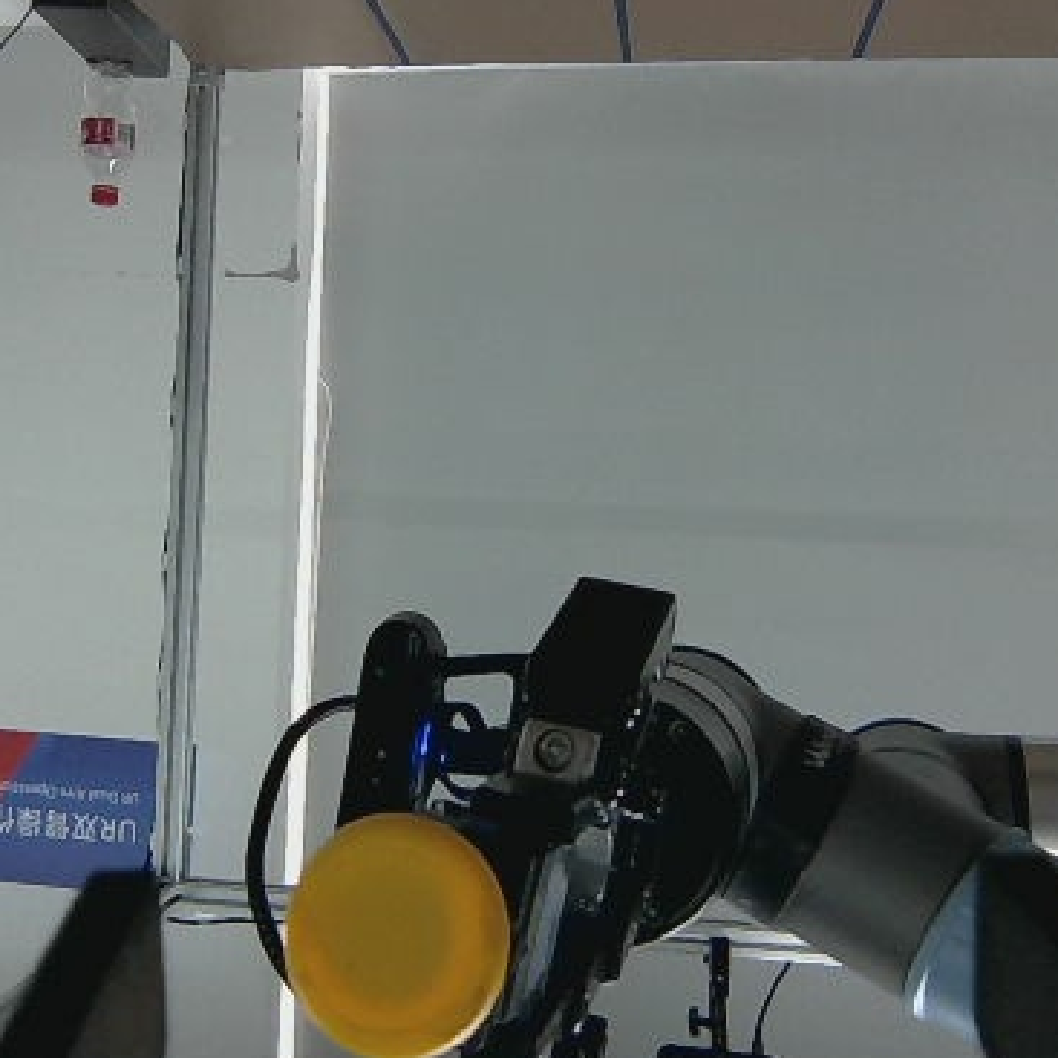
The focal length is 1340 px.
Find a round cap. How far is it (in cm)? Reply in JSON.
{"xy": [402, 935], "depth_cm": 24.7}
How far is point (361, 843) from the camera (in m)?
0.257
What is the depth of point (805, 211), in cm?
258.5
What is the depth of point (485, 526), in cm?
265.8
